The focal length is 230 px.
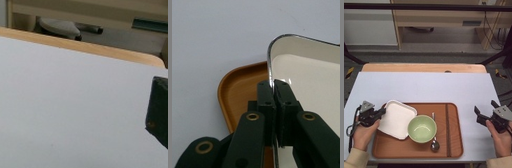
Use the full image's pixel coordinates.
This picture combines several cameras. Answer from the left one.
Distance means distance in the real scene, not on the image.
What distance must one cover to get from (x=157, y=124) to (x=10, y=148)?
15.3 cm

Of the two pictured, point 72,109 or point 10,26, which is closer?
point 72,109

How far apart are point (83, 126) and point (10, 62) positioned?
0.538 ft

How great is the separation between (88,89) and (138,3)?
1.121 metres

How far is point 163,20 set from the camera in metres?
1.336

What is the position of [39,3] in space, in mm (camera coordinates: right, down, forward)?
(-278, -505, 1385)

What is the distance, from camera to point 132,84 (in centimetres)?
35.0

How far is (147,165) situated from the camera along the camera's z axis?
0.756ft

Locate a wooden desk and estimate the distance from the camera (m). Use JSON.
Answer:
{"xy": [130, 1], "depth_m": 1.305}

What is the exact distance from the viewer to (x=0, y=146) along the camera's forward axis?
0.685 ft

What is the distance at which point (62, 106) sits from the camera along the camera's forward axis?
278 mm

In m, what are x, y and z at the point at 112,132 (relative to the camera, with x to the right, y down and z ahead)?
(0.029, 0.052, 0.257)

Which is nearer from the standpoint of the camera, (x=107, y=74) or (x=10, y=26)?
(x=107, y=74)

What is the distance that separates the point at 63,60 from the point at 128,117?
0.484ft

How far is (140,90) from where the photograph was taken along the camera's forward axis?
0.339 m

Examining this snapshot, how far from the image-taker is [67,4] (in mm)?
1367

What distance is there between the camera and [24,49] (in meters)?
0.386

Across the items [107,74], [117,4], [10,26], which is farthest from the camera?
[10,26]
